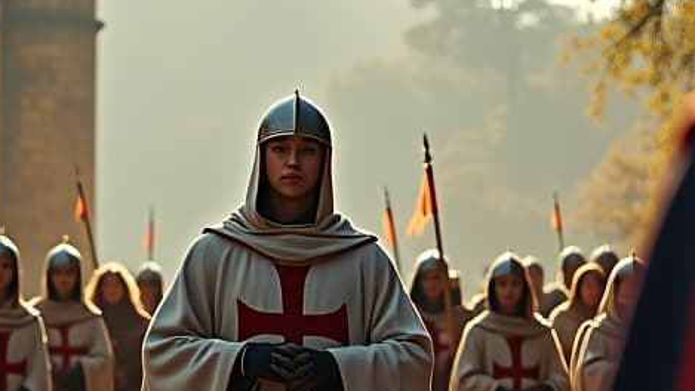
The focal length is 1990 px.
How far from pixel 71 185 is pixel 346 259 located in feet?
108

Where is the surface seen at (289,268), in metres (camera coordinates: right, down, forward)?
(-0.20, 0.25, 6.89)

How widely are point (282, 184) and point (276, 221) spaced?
0.44 feet

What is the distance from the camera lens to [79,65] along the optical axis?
39001mm

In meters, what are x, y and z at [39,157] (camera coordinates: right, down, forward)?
(-6.04, -0.75, 38.67)

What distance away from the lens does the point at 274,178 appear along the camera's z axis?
7.15 meters

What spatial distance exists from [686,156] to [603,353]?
11993 millimetres

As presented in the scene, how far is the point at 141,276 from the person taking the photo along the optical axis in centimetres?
1908

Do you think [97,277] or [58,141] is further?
[58,141]

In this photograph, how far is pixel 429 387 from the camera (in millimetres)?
6788

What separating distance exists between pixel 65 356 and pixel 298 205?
817 cm

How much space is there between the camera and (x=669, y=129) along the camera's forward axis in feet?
66.2

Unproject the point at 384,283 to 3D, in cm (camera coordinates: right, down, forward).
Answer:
(13, 31, 693)

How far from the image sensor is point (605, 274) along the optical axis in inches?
690

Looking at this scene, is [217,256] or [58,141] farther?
[58,141]

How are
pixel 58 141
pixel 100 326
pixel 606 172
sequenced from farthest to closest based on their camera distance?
pixel 606 172, pixel 58 141, pixel 100 326

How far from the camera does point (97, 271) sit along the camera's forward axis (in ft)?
56.7

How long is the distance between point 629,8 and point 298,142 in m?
14.5

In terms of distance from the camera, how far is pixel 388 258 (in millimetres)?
6976

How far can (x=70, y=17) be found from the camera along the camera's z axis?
3917cm

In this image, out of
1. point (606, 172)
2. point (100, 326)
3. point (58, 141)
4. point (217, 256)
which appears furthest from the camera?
point (606, 172)

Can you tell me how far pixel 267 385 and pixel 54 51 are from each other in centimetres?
3284

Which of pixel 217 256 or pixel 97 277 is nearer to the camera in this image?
pixel 217 256
